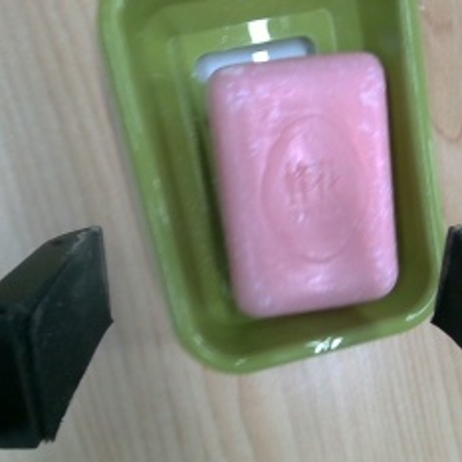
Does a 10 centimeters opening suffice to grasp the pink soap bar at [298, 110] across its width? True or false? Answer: True
